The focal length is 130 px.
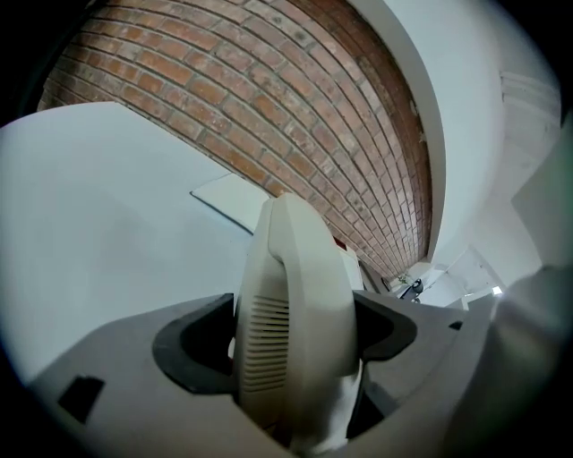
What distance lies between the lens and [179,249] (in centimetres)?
13.1

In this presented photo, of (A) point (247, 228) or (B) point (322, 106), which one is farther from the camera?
(B) point (322, 106)

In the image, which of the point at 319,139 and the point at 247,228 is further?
the point at 319,139

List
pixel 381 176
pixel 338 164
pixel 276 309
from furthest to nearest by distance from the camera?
pixel 381 176 → pixel 338 164 → pixel 276 309

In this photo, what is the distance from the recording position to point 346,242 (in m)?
0.763

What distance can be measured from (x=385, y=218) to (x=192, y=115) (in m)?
0.996

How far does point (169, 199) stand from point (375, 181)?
2.290 ft

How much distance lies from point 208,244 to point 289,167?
0.368 metres

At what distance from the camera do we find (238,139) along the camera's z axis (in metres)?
0.345

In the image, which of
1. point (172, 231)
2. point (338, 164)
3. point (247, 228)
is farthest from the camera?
point (338, 164)

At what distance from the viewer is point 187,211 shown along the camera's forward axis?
174mm

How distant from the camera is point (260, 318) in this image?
0.273ft

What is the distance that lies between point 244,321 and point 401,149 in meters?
0.766

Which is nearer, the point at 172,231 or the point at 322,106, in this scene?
the point at 172,231

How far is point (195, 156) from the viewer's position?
0.295m

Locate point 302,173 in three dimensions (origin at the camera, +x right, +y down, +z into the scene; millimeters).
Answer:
(52, -193, 453)

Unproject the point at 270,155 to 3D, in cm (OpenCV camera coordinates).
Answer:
(-5.2, -23.1, 39.5)

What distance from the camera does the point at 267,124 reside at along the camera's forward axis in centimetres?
33.5

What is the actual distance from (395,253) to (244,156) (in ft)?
4.597

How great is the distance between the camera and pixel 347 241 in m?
0.753

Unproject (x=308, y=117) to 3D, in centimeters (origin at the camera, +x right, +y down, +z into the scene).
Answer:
(6.3, -33.5, 34.0)

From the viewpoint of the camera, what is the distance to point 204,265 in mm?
142

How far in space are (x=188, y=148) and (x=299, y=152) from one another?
1.087 ft
